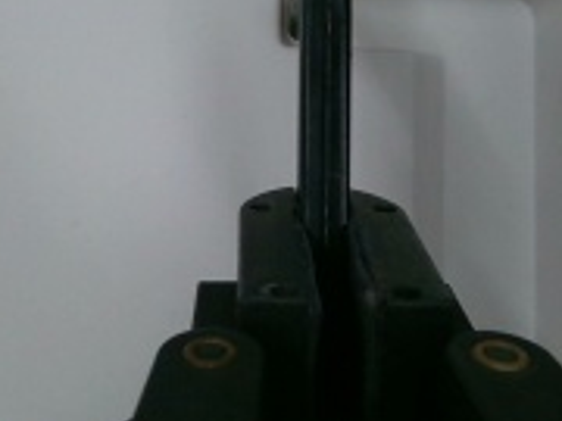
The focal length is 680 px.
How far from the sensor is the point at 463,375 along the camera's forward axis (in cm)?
6.9

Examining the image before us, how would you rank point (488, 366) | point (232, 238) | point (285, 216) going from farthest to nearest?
point (232, 238), point (285, 216), point (488, 366)

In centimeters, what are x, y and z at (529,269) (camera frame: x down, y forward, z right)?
(1.2, 14.5, 5.2)

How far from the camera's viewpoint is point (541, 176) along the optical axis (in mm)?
142

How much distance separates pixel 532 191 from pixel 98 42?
0.095 metres

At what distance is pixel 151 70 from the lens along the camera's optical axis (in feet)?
0.439

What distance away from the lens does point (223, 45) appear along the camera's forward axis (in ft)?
0.438

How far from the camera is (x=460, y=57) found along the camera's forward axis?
13.8cm

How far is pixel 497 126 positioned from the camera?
14.1 cm

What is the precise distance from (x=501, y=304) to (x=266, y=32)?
74 millimetres

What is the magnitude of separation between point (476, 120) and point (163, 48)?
0.065 m

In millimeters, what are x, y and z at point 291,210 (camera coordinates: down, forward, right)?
(0, 105, 2)

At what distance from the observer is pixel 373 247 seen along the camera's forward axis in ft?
0.290

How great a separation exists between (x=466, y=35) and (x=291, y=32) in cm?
3.6

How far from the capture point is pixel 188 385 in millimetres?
67

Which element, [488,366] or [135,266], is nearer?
[488,366]

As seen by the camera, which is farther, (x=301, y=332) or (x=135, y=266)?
(x=135, y=266)

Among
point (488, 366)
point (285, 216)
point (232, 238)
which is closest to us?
point (488, 366)

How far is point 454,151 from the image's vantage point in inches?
5.49

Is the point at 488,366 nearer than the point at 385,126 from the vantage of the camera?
Yes

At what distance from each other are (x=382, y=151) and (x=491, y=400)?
0.076 m

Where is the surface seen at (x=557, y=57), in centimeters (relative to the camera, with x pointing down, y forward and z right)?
(-3.0, 13.6, 5.5)

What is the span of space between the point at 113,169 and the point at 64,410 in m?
0.047
